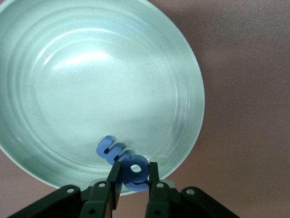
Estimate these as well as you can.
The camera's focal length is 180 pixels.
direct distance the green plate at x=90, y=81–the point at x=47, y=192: 164 mm
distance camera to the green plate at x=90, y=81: 168 mm
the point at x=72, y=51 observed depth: 158 mm
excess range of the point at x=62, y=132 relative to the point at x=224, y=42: 30 mm
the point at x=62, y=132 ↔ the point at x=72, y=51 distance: 86 mm
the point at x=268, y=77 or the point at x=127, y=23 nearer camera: The point at x=127, y=23
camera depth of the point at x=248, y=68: 166 mm
